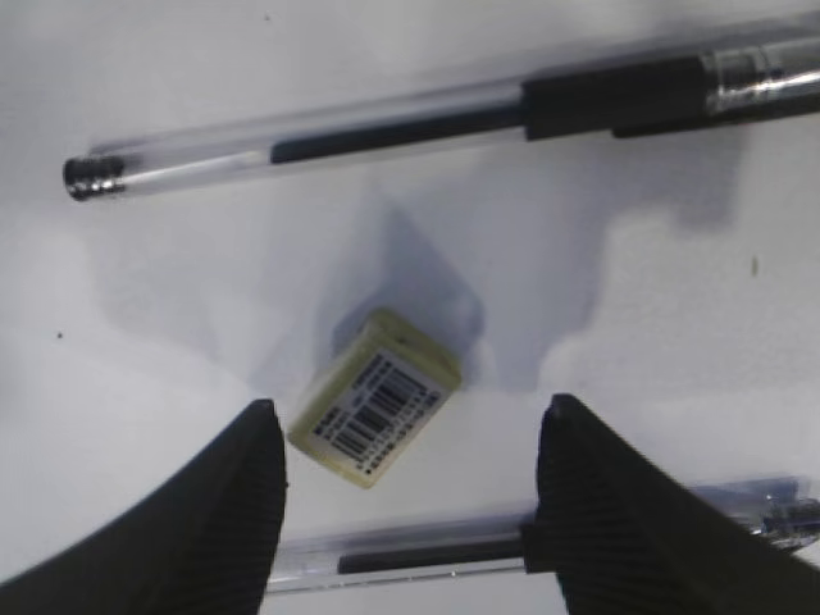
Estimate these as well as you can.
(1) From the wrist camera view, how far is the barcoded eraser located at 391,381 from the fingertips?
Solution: Around 0.007 m to the barcoded eraser located at 391,381.
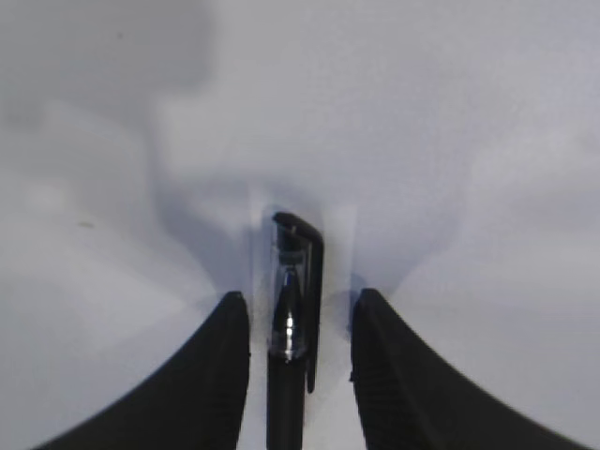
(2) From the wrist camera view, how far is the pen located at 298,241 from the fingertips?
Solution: Around 0.019 m to the pen located at 298,241.
